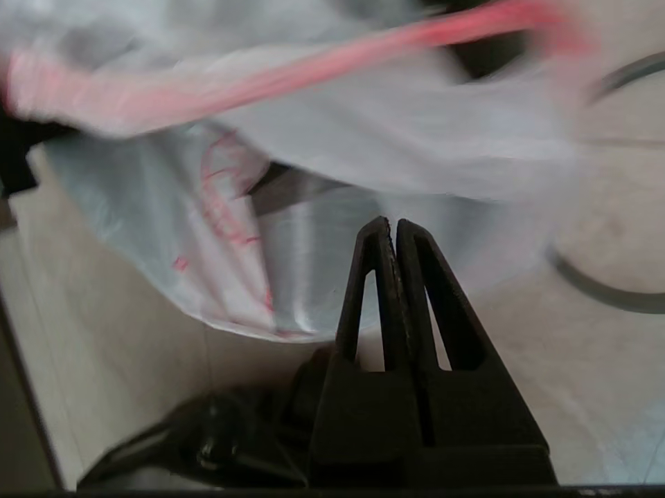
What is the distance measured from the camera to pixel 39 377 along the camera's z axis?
2.641 feet

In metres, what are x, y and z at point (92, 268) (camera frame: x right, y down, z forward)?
(-0.350, 0.028, 0.669)

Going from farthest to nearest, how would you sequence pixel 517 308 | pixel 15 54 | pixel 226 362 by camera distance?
pixel 226 362, pixel 517 308, pixel 15 54

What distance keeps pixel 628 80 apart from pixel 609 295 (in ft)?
0.712

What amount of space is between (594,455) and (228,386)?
20.08 inches

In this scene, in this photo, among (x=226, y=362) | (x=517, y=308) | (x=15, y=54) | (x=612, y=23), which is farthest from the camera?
(x=226, y=362)

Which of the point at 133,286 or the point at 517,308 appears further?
the point at 133,286

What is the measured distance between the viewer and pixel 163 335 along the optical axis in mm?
675

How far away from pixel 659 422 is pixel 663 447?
0.036 meters

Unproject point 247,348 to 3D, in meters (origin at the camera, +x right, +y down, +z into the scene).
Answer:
(-0.119, 0.141, 0.635)

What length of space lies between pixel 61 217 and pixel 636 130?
713mm

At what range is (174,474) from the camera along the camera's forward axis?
388 millimetres

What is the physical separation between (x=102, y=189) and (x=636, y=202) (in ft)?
1.488

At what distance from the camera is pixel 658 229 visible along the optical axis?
41.9 centimetres

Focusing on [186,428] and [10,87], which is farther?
[186,428]

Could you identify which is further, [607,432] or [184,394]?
[184,394]

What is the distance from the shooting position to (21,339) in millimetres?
778

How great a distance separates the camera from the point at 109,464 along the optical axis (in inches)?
17.23

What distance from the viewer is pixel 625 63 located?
0.376 metres

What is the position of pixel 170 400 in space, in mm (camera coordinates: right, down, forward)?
(-259, 244, 727)

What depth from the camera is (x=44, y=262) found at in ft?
2.254

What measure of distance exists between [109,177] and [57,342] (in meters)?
0.635

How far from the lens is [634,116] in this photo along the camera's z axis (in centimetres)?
39.0
